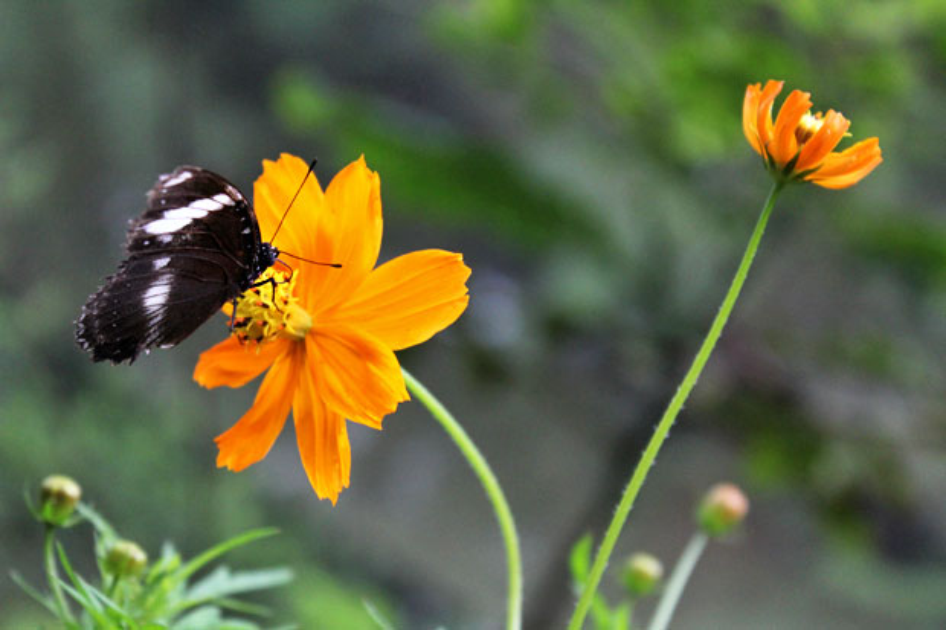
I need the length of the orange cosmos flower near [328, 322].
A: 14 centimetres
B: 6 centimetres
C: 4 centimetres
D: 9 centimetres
B
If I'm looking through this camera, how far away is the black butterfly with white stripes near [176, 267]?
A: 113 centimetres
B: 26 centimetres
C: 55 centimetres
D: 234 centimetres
B
